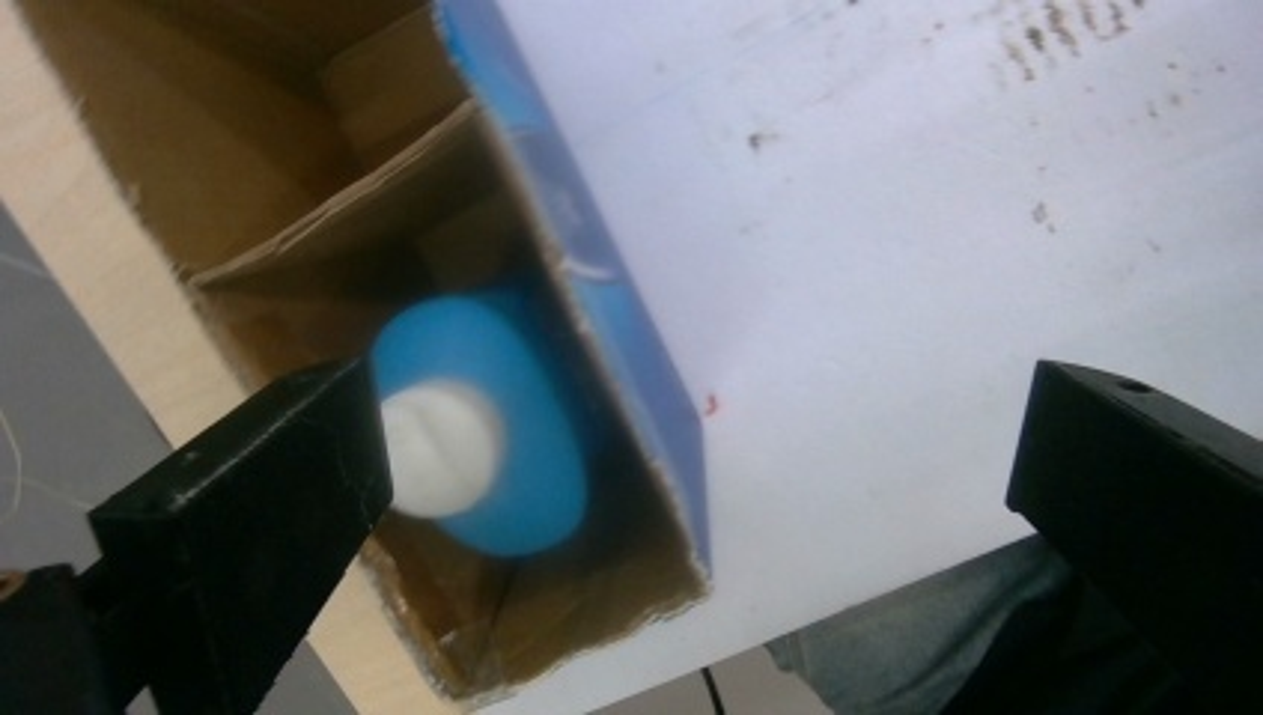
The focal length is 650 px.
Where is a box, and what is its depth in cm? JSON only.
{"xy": [335, 201], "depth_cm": 17.0}
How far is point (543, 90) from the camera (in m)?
0.318
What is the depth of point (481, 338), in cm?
18.0
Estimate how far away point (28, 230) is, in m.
0.365
